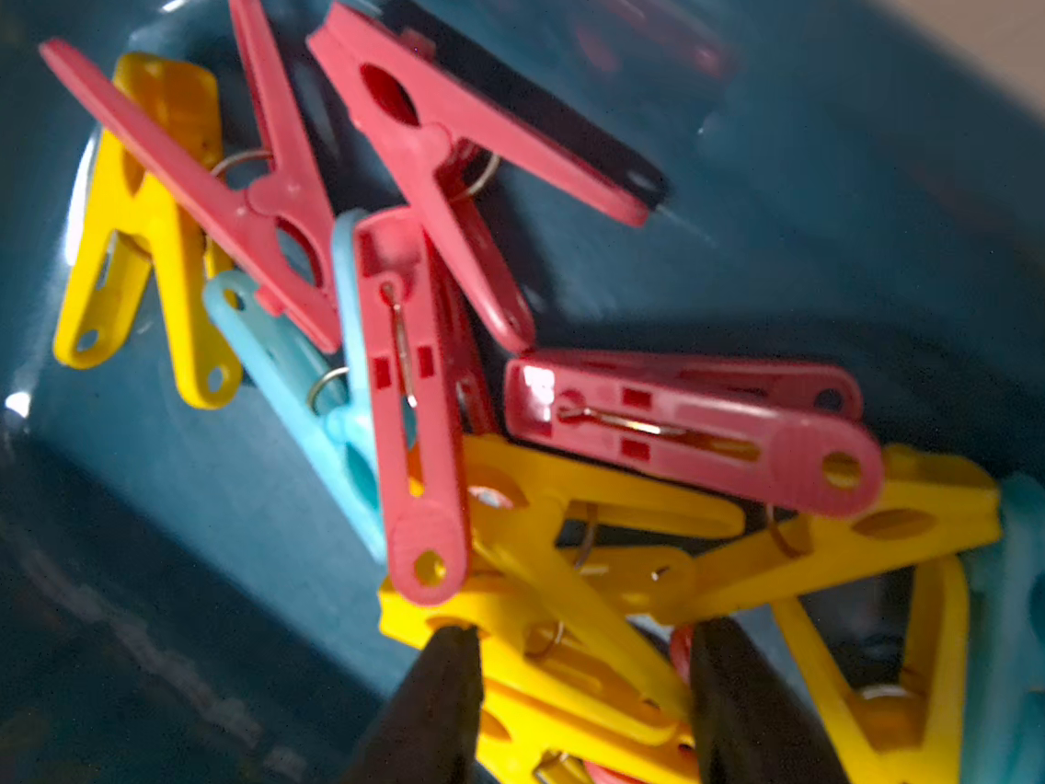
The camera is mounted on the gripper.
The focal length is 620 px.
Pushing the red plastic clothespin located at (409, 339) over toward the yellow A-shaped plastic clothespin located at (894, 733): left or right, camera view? Right
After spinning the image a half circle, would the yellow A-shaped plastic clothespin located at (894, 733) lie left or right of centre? Left
